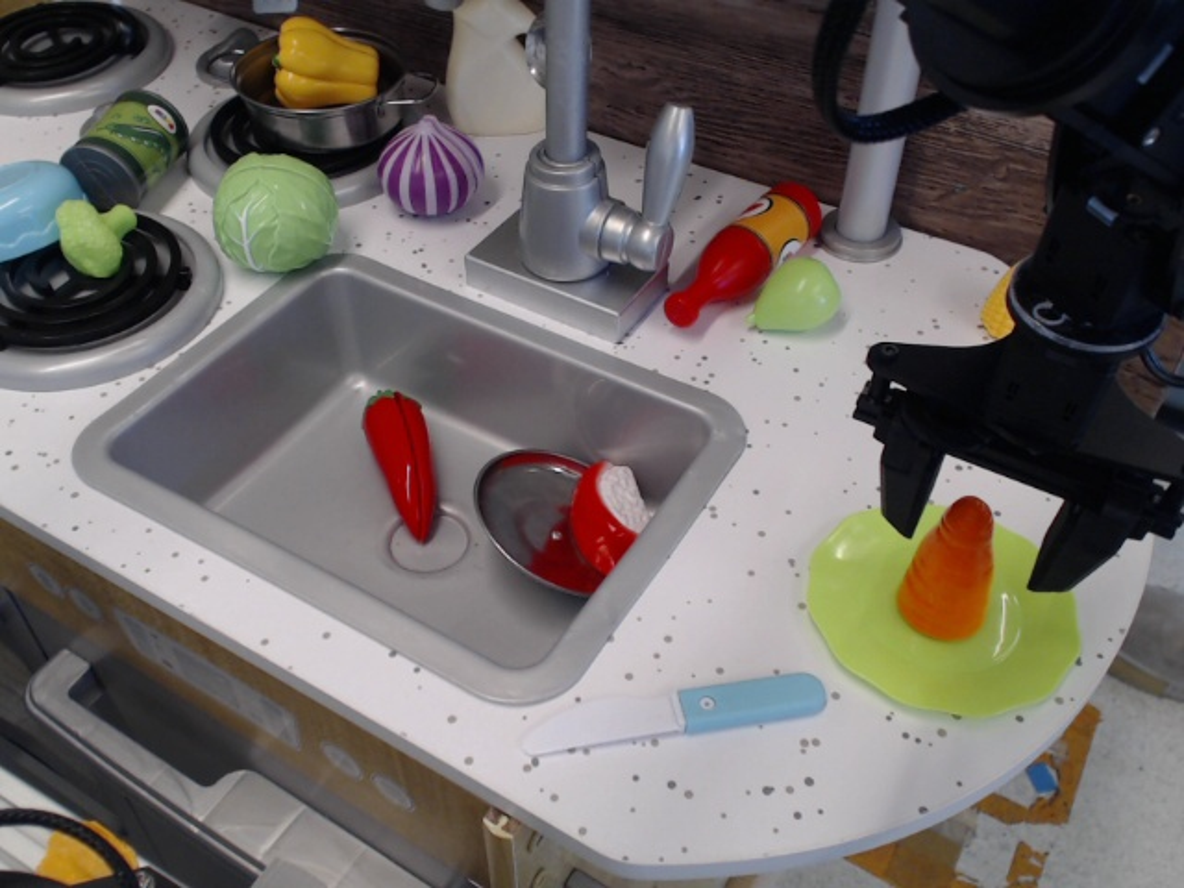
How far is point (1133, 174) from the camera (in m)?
0.278
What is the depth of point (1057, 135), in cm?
27.7
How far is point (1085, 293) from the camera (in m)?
0.286
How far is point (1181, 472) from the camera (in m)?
0.319
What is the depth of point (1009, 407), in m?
0.325
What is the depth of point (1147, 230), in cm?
26.5
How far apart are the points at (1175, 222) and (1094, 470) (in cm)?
9.8
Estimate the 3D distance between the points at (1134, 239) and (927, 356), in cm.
8.8
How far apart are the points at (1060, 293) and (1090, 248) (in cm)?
1.7
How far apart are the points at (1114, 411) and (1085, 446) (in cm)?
1.9
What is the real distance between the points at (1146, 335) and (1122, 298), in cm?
1.9
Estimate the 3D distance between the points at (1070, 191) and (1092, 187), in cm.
0.5
